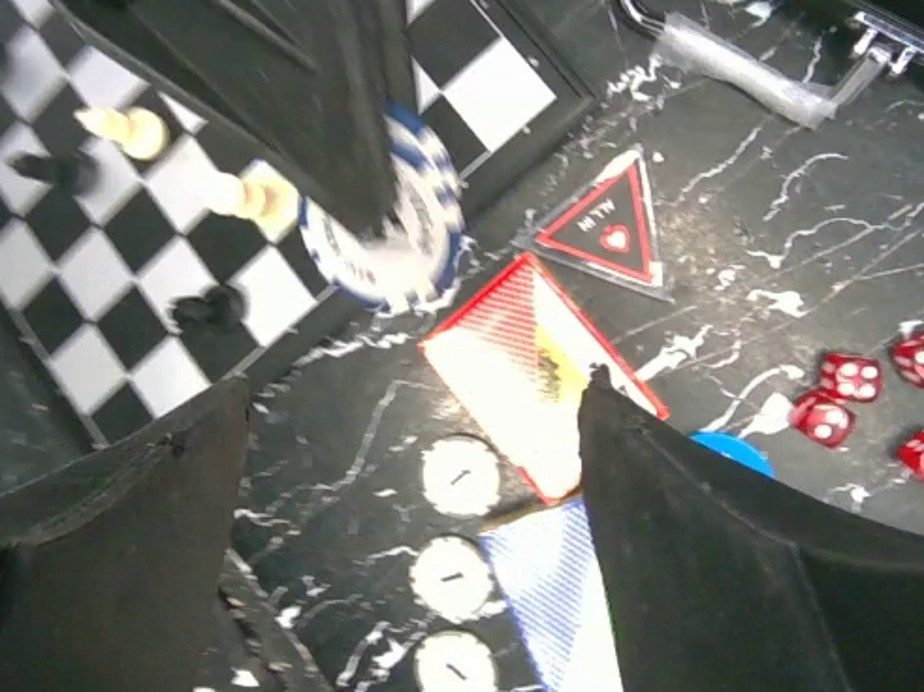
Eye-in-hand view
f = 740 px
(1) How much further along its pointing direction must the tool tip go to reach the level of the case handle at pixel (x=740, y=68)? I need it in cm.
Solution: Around 18.9 cm
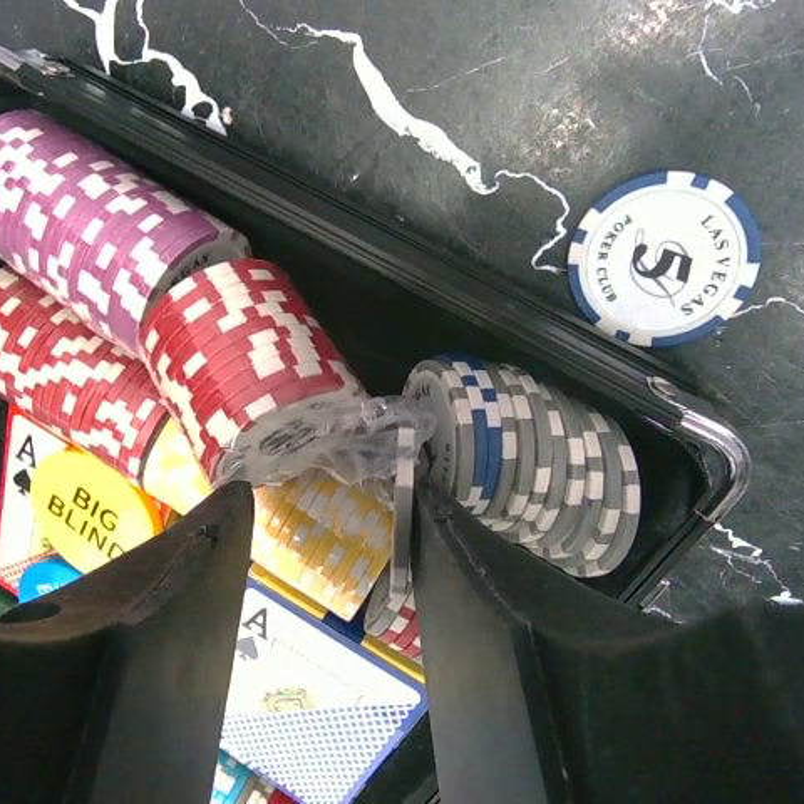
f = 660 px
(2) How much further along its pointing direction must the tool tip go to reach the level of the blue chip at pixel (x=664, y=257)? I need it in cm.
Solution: Around 4.2 cm
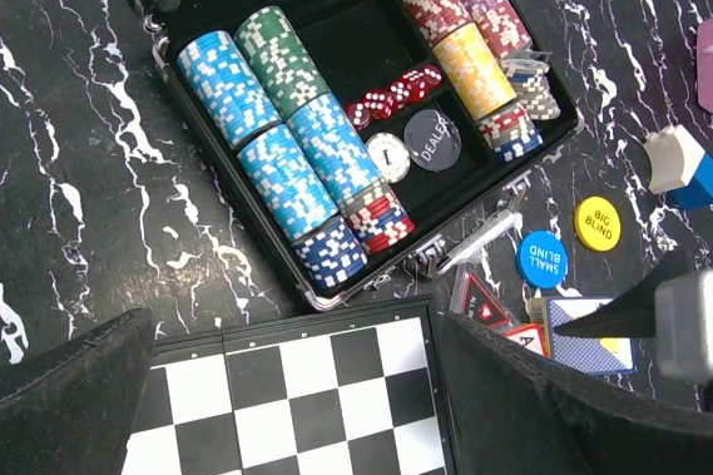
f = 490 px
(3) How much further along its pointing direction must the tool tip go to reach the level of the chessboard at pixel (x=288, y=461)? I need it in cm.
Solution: Around 2.1 cm
